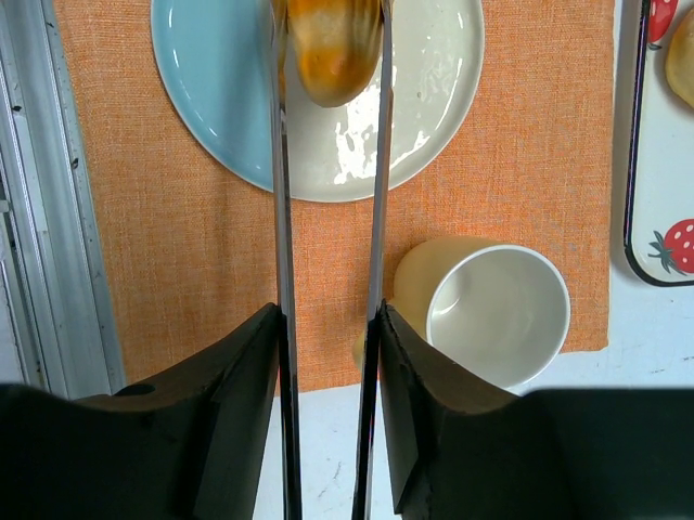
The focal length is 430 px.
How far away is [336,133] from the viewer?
0.281 meters

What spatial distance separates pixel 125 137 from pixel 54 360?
170mm

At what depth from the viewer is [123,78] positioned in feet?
0.848

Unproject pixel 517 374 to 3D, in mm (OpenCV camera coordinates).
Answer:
(92, 58, 229)

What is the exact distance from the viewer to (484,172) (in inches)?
12.06

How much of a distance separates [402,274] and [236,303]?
11.6 cm

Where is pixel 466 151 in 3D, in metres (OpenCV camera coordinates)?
(0.085, -0.082, 0.302)

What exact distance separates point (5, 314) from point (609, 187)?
43.2 centimetres

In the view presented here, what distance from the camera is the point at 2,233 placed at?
272 millimetres

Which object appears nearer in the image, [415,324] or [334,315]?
[415,324]

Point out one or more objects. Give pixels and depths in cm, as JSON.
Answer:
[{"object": "plate", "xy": [434, 98], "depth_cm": 28.6}, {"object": "roll", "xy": [331, 49], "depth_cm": 18.9}, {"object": "yellow cup", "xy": [493, 309], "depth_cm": 27.5}]

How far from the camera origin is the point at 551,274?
22.1cm

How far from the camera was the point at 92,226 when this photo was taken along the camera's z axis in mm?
295

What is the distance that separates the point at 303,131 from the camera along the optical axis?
277mm

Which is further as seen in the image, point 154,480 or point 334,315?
point 334,315

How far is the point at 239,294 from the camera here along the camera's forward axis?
0.962 feet

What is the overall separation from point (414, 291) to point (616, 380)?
24.9 centimetres

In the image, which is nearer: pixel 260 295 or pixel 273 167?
pixel 273 167
